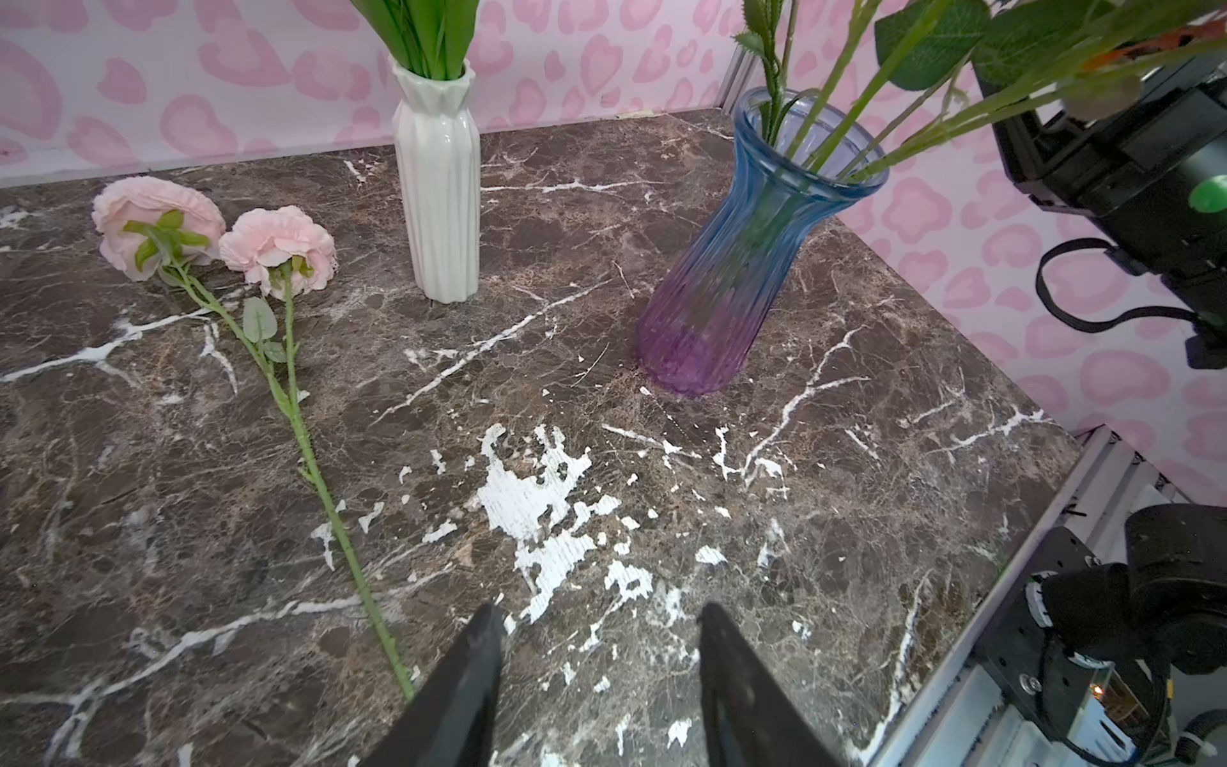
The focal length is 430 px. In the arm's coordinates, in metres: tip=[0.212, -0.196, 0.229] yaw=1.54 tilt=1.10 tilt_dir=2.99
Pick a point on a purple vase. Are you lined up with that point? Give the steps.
Purple vase: at (709, 305)
Going straight down, the gripper lands at: (517, 680)
Offset right in the picture ≈ 0.113 m
Offset up in the picture ≈ 0.226 m
Picture right, in the arm's axes = (cos(yaw), sin(yaw)) = (cos(1.54), sin(1.54)) = (0.031, 1.000)
Picture up, in the arm's axes = (-sin(yaw), cos(yaw)) = (-1.000, 0.031)
Move = offset right × picture right + offset up × picture up = 0.113 × (0.031, 1.000) + 0.226 × (-1.000, 0.031) = (-0.222, 0.120) m
New position = tip + move = (0.212, -0.196) + (-0.222, 0.120) = (-0.010, -0.076) m
Length of the move = √((-0.222)² + 0.120²) = 0.252 m
Lined up (within 0.02 m)? 0.252 ≥ 0.02, so no
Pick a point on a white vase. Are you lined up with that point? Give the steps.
White vase: at (436, 145)
Going straight down, the gripper lands at: (517, 680)
Offset right in the picture ≈ -0.099 m
Offset up in the picture ≈ 0.277 m
Picture right, in the arm's axes = (cos(yaw), sin(yaw)) = (cos(1.54), sin(1.54)) = (0.031, 1.000)
Picture up, in the arm's axes = (-sin(yaw), cos(yaw)) = (-1.000, 0.031)
Move = offset right × picture right + offset up × picture up = -0.099 × (0.031, 1.000) + 0.277 × (-1.000, 0.031) = (-0.280, -0.090) m
New position = tip + move = (0.212, -0.196) + (-0.280, -0.090) = (-0.068, -0.286) m
Length of the move = √((-0.280)² + (-0.090)²) = 0.294 m
Lined up (within 0.02 m)? 0.294 ≥ 0.02, so no
